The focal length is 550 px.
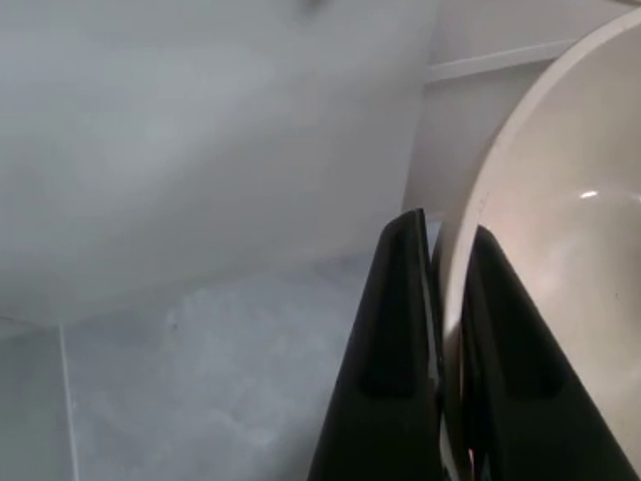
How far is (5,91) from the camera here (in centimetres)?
23.2

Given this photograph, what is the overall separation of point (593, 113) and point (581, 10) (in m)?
0.263

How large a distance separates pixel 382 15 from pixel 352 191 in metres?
0.202

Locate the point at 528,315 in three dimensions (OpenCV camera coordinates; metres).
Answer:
(0.033, 0.012, 0.082)

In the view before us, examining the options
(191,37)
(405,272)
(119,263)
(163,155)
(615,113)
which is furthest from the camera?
(119,263)

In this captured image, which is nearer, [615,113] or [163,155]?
[615,113]

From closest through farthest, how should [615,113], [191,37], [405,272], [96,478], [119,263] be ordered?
[405,272] → [615,113] → [191,37] → [119,263] → [96,478]

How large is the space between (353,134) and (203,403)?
43.7 centimetres

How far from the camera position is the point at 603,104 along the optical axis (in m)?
0.129

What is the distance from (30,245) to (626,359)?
35.5cm

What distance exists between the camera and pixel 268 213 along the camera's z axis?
0.431 metres

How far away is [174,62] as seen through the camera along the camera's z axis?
0.238 meters

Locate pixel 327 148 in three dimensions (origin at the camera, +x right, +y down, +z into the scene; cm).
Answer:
(0.5, -5.8, 35.0)

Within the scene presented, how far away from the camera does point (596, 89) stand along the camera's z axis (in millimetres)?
124

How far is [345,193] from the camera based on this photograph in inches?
17.03

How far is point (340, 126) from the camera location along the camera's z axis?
325 mm

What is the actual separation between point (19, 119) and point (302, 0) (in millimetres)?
130

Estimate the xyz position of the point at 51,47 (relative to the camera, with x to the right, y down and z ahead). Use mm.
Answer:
(-96, -69, 215)

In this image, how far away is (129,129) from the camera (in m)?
0.277

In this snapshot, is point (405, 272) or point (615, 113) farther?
point (615, 113)

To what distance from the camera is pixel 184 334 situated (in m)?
0.680

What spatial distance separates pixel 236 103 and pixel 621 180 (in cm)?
18.7
